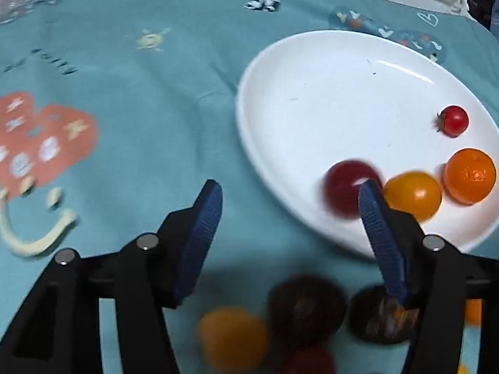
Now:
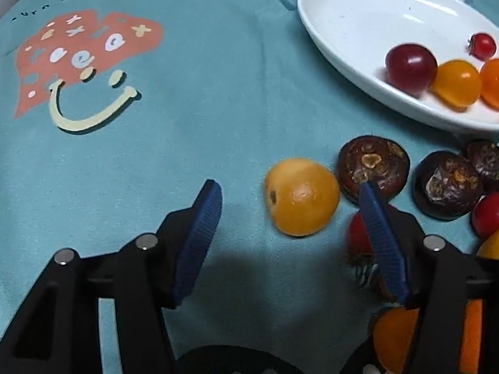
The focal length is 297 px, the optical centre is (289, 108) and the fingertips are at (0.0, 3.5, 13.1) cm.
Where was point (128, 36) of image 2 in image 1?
[62, 140]
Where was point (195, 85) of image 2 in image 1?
[129, 208]
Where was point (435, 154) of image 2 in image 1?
[376, 294]
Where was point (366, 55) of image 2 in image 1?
[314, 156]
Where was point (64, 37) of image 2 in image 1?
[4, 131]
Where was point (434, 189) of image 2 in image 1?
[372, 330]
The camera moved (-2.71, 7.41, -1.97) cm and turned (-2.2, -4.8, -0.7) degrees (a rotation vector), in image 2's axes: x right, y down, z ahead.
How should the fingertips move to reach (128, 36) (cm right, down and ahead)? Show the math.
Match in image 1: (62, 140)
Lens distortion: too large to triangulate
Depth ≈ 21.2 cm
Right of the camera ≈ -13.1 cm
Down from the camera ≈ -5.9 cm
From the fingertips = (right, down, depth) - fingertips = (-13.1, -5.9, 21.2) - (0.0, 3.5, 13.1) = (-13.1, -9.4, 8.1) cm
Between the fingers? no
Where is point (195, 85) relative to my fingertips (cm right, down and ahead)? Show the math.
Match in image 1: (129, 208)
Lens distortion: too large to triangulate
Depth ≈ 19.6 cm
Right of the camera ≈ -6.4 cm
Down from the camera ≈ -1.6 cm
From the fingertips = (right, down, depth) - fingertips = (-6.4, -1.6, 19.6) - (0.0, 3.5, 13.1) = (-6.4, -5.1, 6.5) cm
Between the fingers? no
